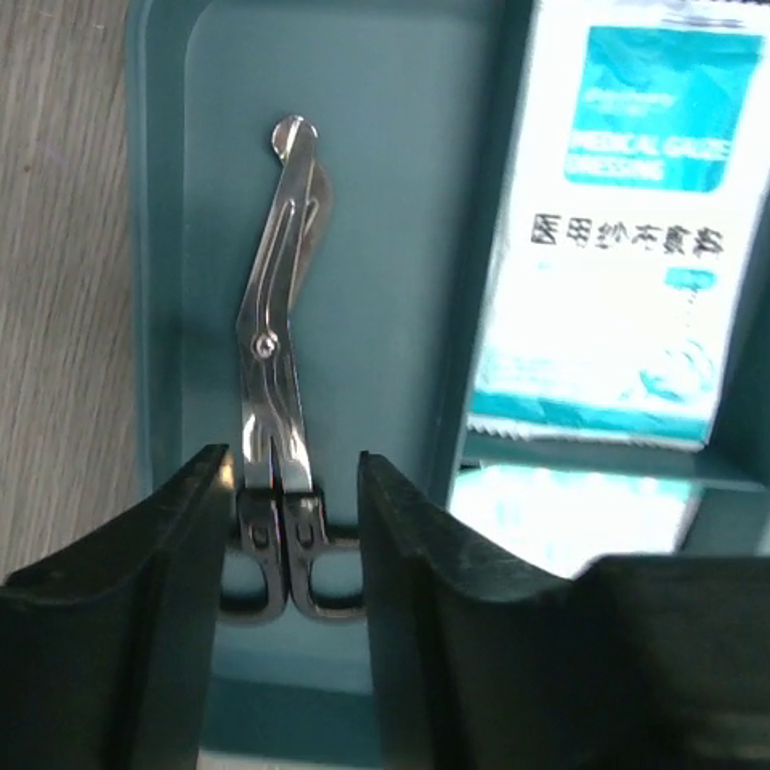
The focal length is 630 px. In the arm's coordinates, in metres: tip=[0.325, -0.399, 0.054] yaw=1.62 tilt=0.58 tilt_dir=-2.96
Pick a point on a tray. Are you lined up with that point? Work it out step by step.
Tray: pixel (405, 84)
Where the gripper would land: (300, 419)
Gap right in the picture ≈ 0.024 m
Gap up in the picture ≈ 0.085 m
Picture right, in the arm's axes = (cos(yaw), sin(yaw)) = (cos(1.62), sin(1.62)) = (-0.049, 0.999)
Picture up, in the arm's axes = (-sin(yaw), cos(yaw)) = (-0.999, -0.049)
Move = gap right × picture right + gap up × picture up = 0.024 × (-0.049, 0.999) + 0.085 × (-0.999, -0.049) = (-0.086, 0.020) m
Goal = tip + move = (0.325, -0.399) + (-0.086, 0.020) = (0.239, -0.379) m
Distance to move = √((-0.086)² + 0.020²) = 0.088 m
Lined up (within 0.02 m)? 0.088 ≥ 0.02, so no
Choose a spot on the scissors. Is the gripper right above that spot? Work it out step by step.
Scissors: pixel (279, 504)
Where the gripper would land: (300, 419)
Gap right in the picture ≈ -0.005 m
Gap up in the picture ≈ -0.027 m
Picture right, in the arm's axes = (cos(yaw), sin(yaw)) = (cos(1.62), sin(1.62)) = (-0.049, 0.999)
Picture up, in the arm's axes = (-sin(yaw), cos(yaw)) = (-0.999, -0.049)
Move = gap right × picture right + gap up × picture up = -0.005 × (-0.049, 0.999) + (-0.027) × (-0.999, -0.049) = (0.027, -0.004) m
Goal = tip + move = (0.325, -0.399) + (0.027, -0.004) = (0.352, -0.403) m
Distance to move = √(0.027² + (-0.004)²) = 0.027 m
Lined up (within 0.02 m)? 0.027 ≥ 0.02, so no
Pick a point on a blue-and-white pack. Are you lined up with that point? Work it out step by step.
Blue-and-white pack: pixel (661, 108)
Where the gripper would land: (300, 419)
Gap right in the picture ≈ 0.079 m
Gap up in the picture ≈ 0.079 m
Picture right, in the arm's axes = (cos(yaw), sin(yaw)) = (cos(1.62), sin(1.62)) = (-0.049, 0.999)
Picture up, in the arm's axes = (-sin(yaw), cos(yaw)) = (-0.999, -0.049)
Move = gap right × picture right + gap up × picture up = 0.079 × (-0.049, 0.999) + 0.079 × (-0.999, -0.049) = (-0.083, 0.075) m
Goal = tip + move = (0.325, -0.399) + (-0.083, 0.075) = (0.242, -0.324) m
Distance to move = √((-0.083)² + 0.075²) = 0.112 m
Lined up (within 0.02 m)? 0.112 ≥ 0.02, so no
